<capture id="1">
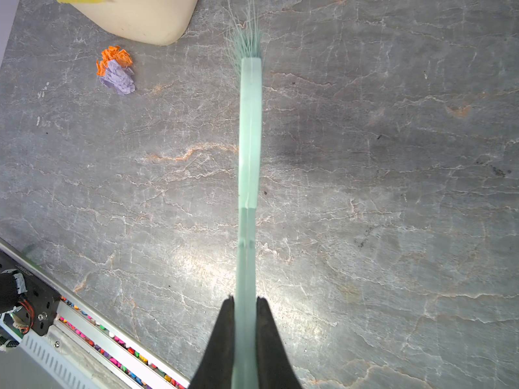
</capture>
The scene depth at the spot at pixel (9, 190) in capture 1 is 395 mm.
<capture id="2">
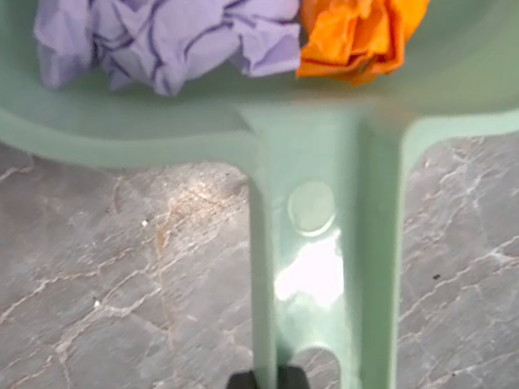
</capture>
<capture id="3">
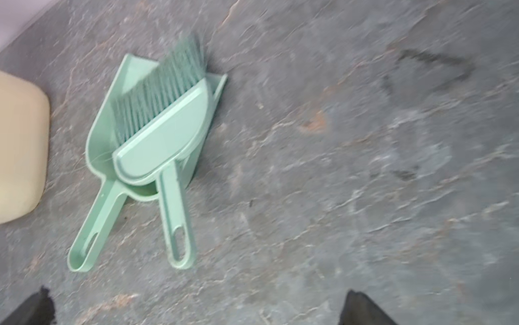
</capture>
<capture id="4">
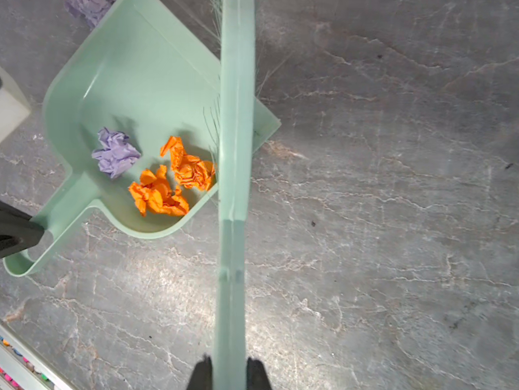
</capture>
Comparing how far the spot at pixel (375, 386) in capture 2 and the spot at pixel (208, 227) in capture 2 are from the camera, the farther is the spot at pixel (208, 227) in capture 2.
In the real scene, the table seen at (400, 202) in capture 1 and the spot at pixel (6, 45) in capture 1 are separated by 777 mm, point to point.
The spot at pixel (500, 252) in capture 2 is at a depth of 179 mm.
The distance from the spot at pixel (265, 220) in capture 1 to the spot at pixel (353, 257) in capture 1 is 107 mm.
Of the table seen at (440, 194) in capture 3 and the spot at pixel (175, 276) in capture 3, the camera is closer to the table seen at (440, 194) in capture 3.
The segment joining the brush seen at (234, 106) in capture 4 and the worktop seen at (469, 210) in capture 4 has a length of 235 mm.
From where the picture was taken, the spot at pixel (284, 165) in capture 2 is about 86 mm away.
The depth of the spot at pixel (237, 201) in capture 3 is 287 mm.
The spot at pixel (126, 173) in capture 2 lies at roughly 144 mm from the camera.
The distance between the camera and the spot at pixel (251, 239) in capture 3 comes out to 277 mm.
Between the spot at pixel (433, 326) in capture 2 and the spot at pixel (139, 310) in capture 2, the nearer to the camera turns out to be the spot at pixel (139, 310) in capture 2.
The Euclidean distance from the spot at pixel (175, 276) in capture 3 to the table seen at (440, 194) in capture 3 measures 211 mm.
